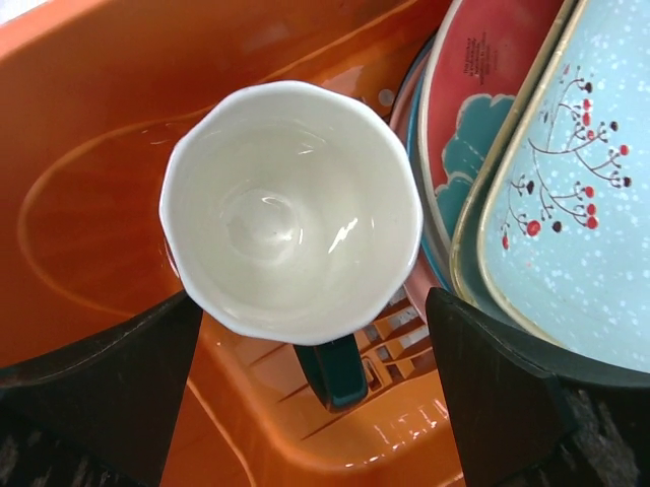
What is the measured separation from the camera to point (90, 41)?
93 millimetres

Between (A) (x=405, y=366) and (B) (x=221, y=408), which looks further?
(A) (x=405, y=366)

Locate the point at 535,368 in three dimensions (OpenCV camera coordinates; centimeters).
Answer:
(3.9, 2.3, 7.4)

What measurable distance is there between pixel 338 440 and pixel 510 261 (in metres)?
0.19

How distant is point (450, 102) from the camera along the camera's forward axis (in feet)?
0.55

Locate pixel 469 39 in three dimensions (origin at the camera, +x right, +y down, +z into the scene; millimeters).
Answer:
(60, -87, 166)

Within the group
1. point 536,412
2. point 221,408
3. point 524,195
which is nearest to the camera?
point 536,412

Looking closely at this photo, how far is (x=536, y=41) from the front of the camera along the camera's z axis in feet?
0.56

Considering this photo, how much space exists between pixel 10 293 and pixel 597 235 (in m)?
0.20

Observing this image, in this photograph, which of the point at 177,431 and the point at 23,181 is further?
the point at 177,431

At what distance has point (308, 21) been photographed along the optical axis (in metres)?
0.15

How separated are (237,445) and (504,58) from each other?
0.751ft

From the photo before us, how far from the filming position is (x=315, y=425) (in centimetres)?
26.4

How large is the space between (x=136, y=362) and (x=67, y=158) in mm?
78

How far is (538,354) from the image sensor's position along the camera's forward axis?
8.3 cm

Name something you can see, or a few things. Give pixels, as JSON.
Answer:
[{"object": "mug", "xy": [289, 208]}]

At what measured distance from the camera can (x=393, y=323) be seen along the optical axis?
0.26 meters

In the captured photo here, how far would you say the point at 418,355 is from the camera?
0.27 meters
